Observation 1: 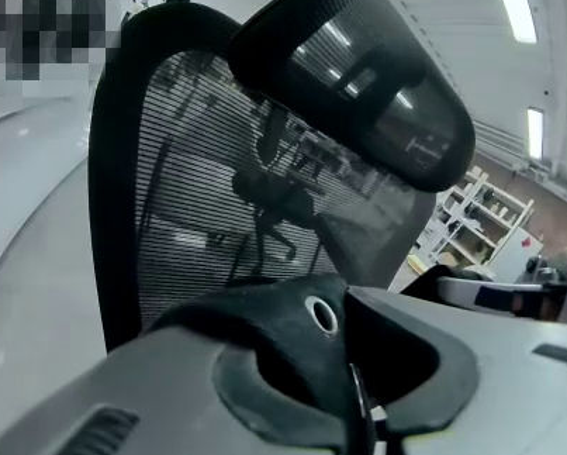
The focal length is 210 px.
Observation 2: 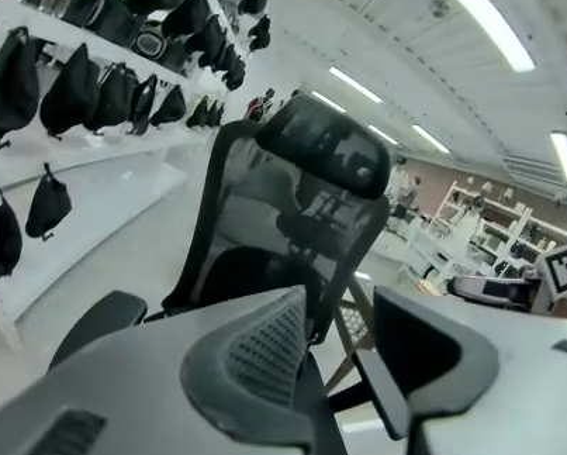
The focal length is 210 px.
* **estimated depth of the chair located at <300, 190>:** 0.561m
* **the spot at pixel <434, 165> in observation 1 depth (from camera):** 0.258m
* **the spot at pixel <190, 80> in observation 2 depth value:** 1.123m
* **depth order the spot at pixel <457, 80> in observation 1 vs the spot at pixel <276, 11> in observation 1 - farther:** the spot at pixel <457, 80> in observation 1
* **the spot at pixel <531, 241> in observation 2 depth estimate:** 2.098m
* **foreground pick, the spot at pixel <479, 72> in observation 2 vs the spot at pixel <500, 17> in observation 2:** the spot at pixel <500, 17> in observation 2
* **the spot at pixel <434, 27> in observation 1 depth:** 1.484m
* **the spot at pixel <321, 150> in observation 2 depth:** 0.511m
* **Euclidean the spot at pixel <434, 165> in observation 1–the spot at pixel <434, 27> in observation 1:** 3.146m
